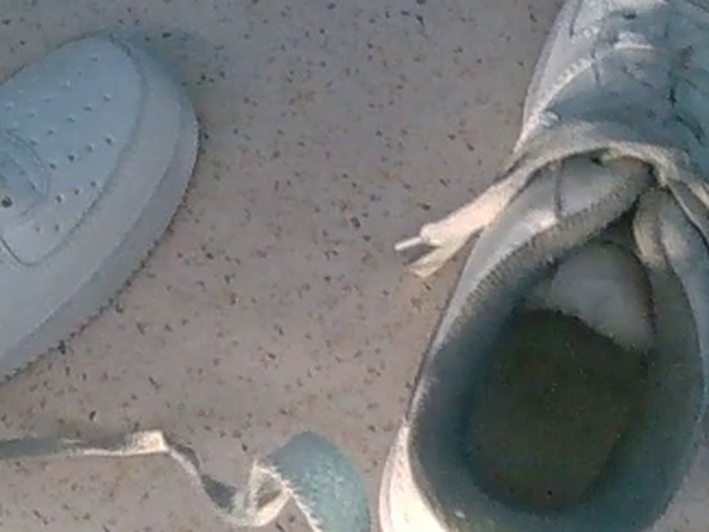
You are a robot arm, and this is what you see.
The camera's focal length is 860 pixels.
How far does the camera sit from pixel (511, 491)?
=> About 29.3 centimeters.
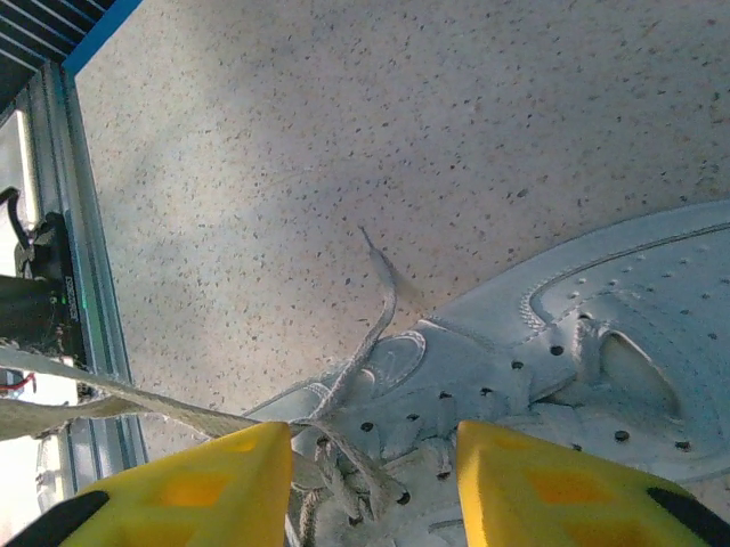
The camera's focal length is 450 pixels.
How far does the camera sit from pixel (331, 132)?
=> About 28.7 centimeters.
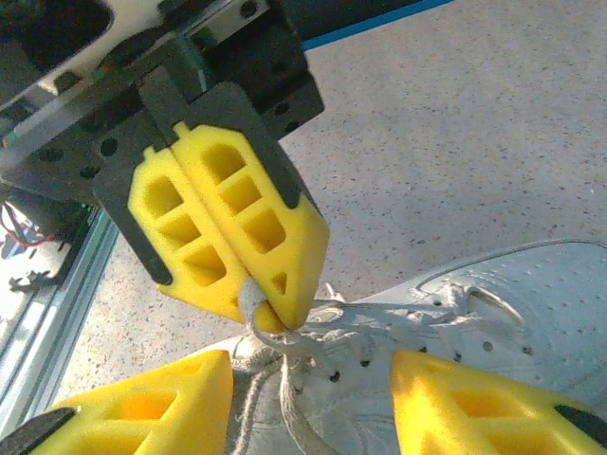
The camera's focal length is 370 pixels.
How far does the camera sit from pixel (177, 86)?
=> About 10.3 centimeters.
